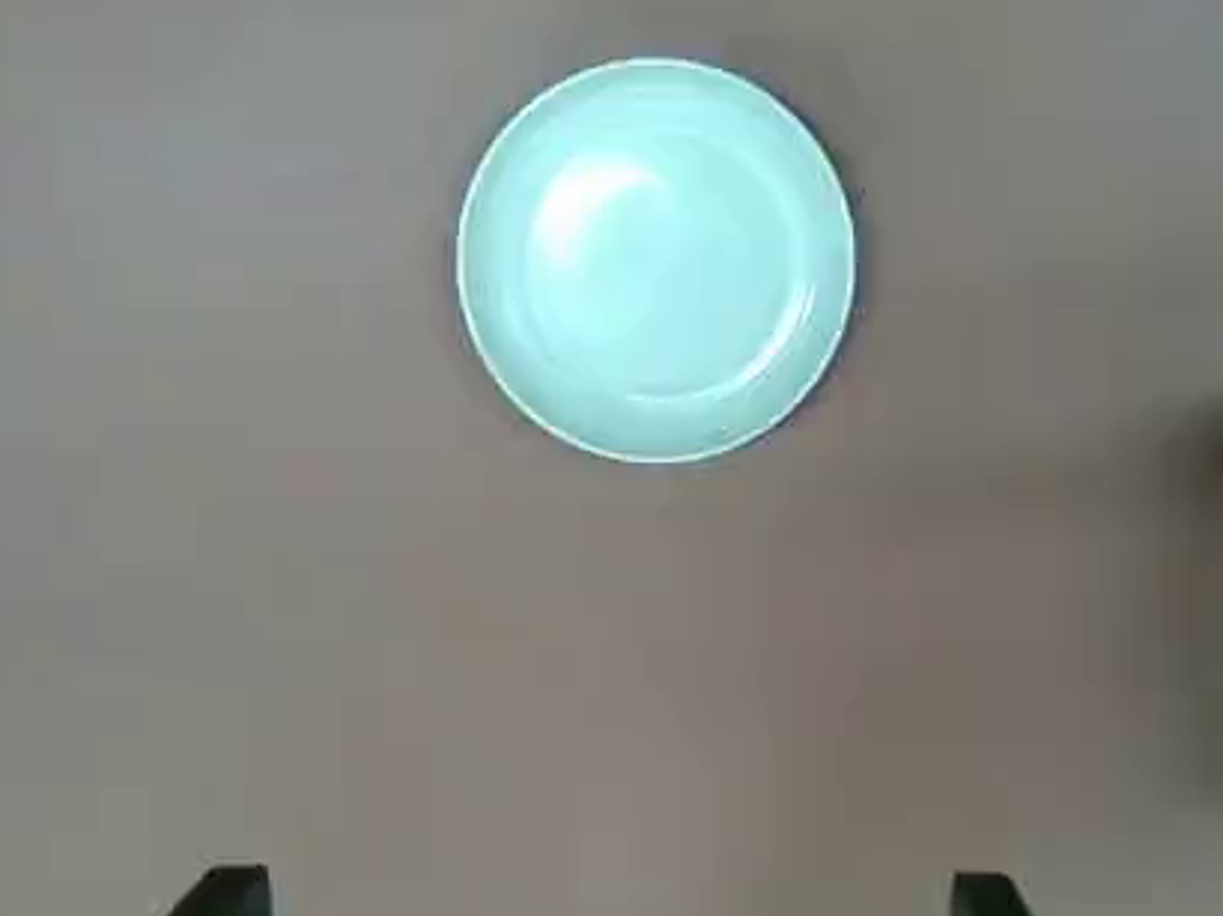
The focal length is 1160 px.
Width of the plate please.
1: 10.3 cm
2: 20.3 cm
3: 5.2 cm
2
Tell me the distance between the camera and the plate.
1: 30.0 cm
2: 118.7 cm
3: 59.7 cm
3
